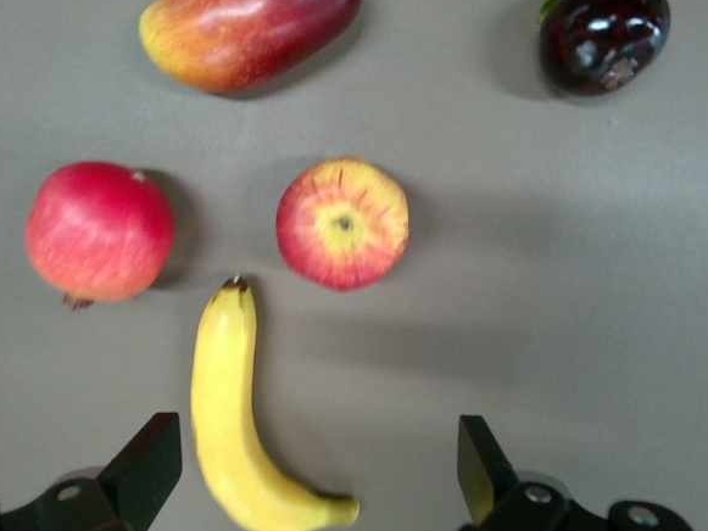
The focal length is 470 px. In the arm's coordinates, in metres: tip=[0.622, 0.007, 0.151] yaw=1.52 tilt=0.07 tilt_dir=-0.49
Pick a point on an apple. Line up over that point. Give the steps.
Apple: at (343, 229)
Where the gripper would land: (340, 320)
Error right in the picture ≈ 0.007 m
Error up in the picture ≈ 0.066 m
Picture right, in the arm's axes = (cos(yaw), sin(yaw)) = (cos(1.52), sin(1.52)) = (0.051, 0.999)
Picture up, in the arm's axes = (-sin(yaw), cos(yaw)) = (-0.999, 0.051)
Move = error right × picture right + error up × picture up = 0.007 × (0.051, 0.999) + 0.066 × (-0.999, 0.051) = (-0.066, 0.010) m
Target = tip + move = (0.622, 0.007) + (-0.066, 0.010) = (0.556, 0.017) m
Length of the move = √((-0.066)² + 0.010²) = 0.067 m
Already lined up (within 0.02 m)? 0.067 ≥ 0.02, so no
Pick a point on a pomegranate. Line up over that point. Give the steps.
Pomegranate: at (99, 227)
Where the gripper would land: (340, 320)
Error right in the picture ≈ -0.118 m
Error up in the picture ≈ 0.071 m
Picture right, in the arm's axes = (cos(yaw), sin(yaw)) = (cos(1.52), sin(1.52)) = (0.051, 0.999)
Picture up, in the arm's axes = (-sin(yaw), cos(yaw)) = (-0.999, 0.051)
Move = error right × picture right + error up × picture up = -0.118 × (0.051, 0.999) + 0.071 × (-0.999, 0.051) = (-0.077, -0.114) m
Target = tip + move = (0.622, 0.007) + (-0.077, -0.114) = (0.545, -0.107) m
Length of the move = √((-0.077)² + (-0.114)²) = 0.138 m
Already lined up (within 0.02 m)? 0.138 ≥ 0.02, so no
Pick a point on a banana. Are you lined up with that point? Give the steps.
Banana: at (265, 501)
Where the gripper would land: (340, 320)
Error right in the picture ≈ -0.051 m
Error up in the picture ≈ -0.115 m
Picture right, in the arm's axes = (cos(yaw), sin(yaw)) = (cos(1.52), sin(1.52)) = (0.051, 0.999)
Picture up, in the arm's axes = (-sin(yaw), cos(yaw)) = (-0.999, 0.051)
Move = error right × picture right + error up × picture up = -0.051 × (0.051, 0.999) + (-0.115) × (-0.999, 0.051) = (0.112, -0.057) m
Target = tip + move = (0.622, 0.007) + (0.112, -0.057) = (0.734, -0.050) m
Length of the move = √(0.112² + (-0.057)²) = 0.126 m
Lined up (within 0.02 m)? 0.126 ≥ 0.02, so no
